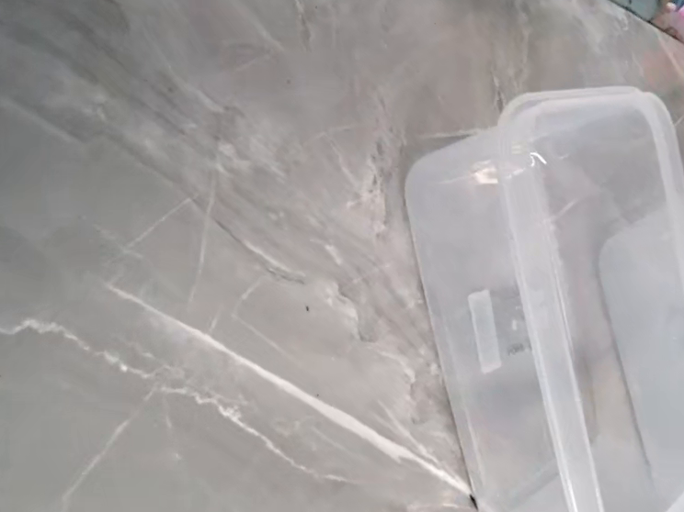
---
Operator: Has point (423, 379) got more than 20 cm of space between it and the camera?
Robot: Yes
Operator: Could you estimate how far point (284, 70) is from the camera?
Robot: Around 24.2 cm
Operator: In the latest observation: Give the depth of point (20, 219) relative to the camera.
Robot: Around 19.3 cm
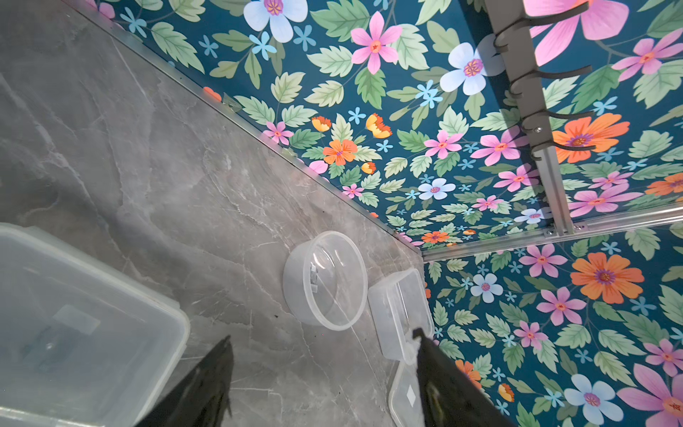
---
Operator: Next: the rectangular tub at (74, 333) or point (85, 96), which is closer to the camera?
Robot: The rectangular tub at (74, 333)
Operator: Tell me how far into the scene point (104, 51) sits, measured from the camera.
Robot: Around 31.9 cm
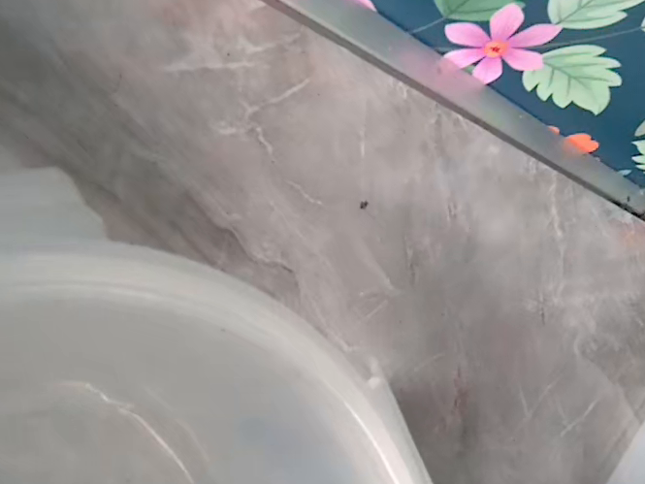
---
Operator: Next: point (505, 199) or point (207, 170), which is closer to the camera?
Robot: Point (207, 170)
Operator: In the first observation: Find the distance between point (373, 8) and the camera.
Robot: Around 26.8 cm
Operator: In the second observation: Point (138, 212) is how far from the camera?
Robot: Around 29.9 cm
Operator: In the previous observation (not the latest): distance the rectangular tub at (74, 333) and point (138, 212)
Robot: Around 13.0 cm
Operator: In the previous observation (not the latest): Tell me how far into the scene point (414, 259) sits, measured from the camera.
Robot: Around 81.7 cm
